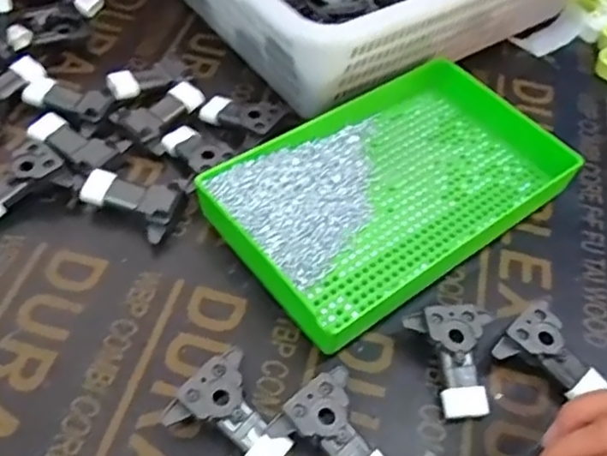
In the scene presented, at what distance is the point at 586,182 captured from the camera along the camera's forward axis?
50.7 cm

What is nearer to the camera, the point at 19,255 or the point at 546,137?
the point at 19,255

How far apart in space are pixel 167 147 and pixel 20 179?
0.106 m

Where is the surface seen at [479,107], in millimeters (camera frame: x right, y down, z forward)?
(142, -97, 512)

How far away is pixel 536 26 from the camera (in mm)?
626

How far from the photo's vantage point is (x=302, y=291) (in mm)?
406

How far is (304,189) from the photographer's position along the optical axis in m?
0.441

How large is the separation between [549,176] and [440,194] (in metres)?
0.089

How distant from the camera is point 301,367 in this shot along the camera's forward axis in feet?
1.273

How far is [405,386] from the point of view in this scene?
1.268 feet

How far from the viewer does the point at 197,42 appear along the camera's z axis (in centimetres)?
58.1

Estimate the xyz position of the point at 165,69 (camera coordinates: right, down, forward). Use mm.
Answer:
(-115, -132, 526)

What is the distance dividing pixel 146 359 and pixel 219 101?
0.223m

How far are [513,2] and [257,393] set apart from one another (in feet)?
1.405

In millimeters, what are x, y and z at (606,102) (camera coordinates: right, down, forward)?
(269, -111, 559)

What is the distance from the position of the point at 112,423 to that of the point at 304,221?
6.78 inches

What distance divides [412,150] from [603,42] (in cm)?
26.3

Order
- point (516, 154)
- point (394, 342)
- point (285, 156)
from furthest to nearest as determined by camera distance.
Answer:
point (516, 154), point (285, 156), point (394, 342)

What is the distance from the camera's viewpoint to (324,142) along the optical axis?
48.0 cm

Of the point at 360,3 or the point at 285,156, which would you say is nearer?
the point at 285,156

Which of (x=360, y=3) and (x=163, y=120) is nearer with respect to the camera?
(x=163, y=120)

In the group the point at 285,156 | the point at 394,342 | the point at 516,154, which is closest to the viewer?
the point at 394,342

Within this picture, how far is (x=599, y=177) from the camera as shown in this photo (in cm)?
51.1
